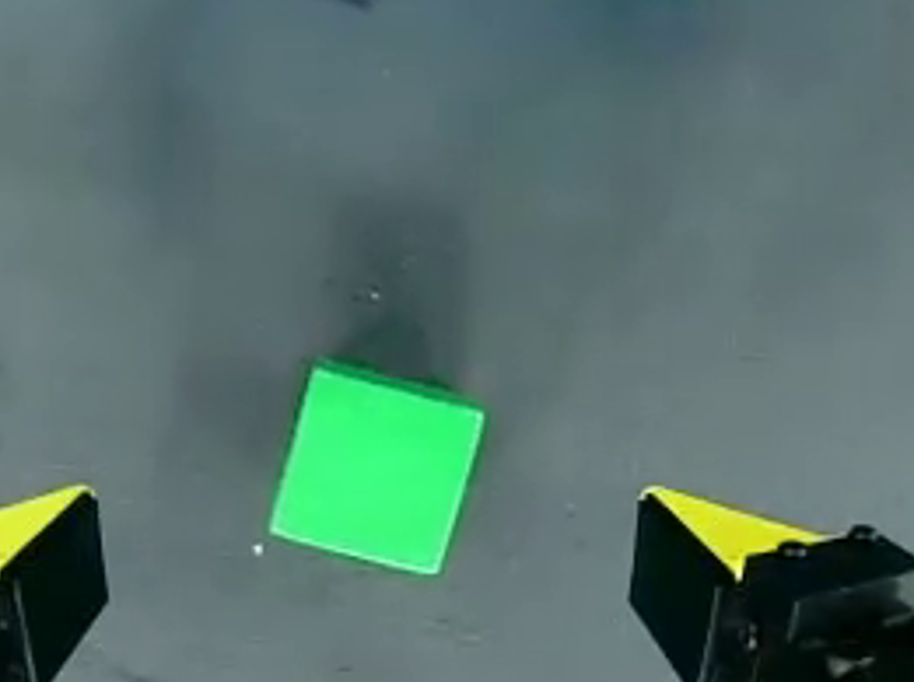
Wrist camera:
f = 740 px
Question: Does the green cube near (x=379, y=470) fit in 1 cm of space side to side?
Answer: No

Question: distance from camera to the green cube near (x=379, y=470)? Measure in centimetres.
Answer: Its depth is about 11.4 cm.

